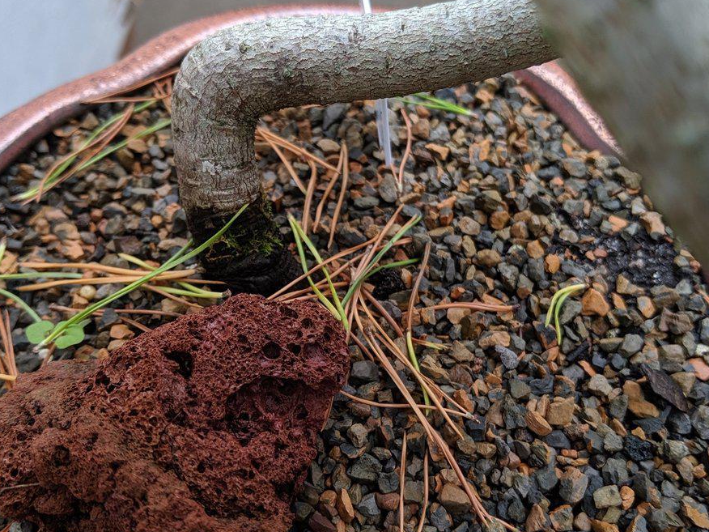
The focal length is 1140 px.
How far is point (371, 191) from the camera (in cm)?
42.0
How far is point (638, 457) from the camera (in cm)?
37.9
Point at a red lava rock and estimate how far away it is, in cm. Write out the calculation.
Position in the image: (171, 453)
Endpoints: (6, 517), (344, 374)
Size in pixels = sqrt((344 - 6)^2 + (517 - 374)^2) = 367 px
True size: about 10.4 cm
Depth = focal length * true size / size in pixels = 1140 * 10.4 / 367 = 32.3 cm
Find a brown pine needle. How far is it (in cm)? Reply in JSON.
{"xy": [439, 442], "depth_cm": 36.6}
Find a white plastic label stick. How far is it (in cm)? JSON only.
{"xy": [382, 101], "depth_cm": 40.6}
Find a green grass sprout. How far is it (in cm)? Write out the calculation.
Position in the image: (134, 284)
Endpoints: (39, 346), (244, 207)
Size in pixels = sqrt((244 - 39)^2 + (346 - 207)^2) = 248 px
True size: about 8.2 cm
Depth = focal length * true size / size in pixels = 1140 * 8.2 / 248 = 37.7 cm
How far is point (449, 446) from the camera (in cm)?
37.1
